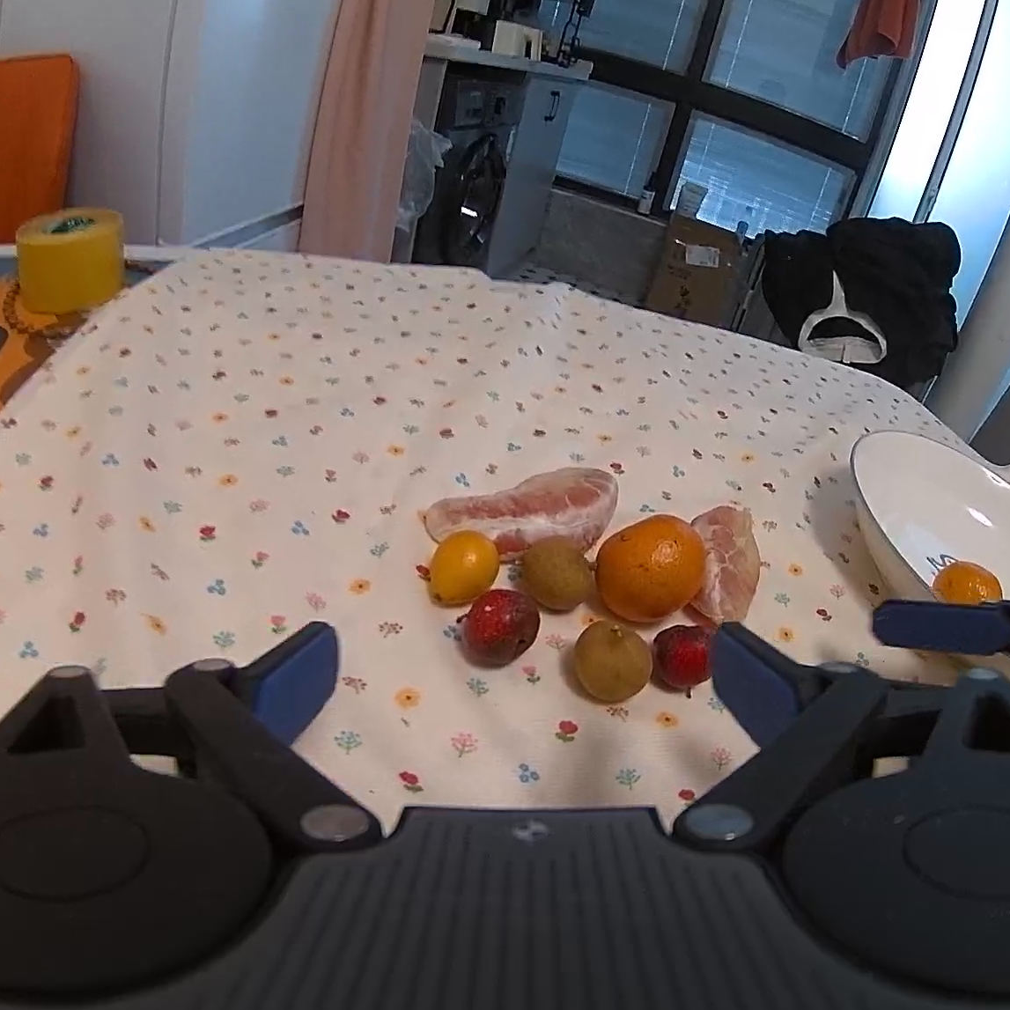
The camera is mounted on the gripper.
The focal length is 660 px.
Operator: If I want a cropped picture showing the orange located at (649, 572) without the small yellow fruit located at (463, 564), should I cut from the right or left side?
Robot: left
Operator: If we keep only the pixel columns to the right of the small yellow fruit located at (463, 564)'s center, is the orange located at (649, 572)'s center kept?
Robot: yes
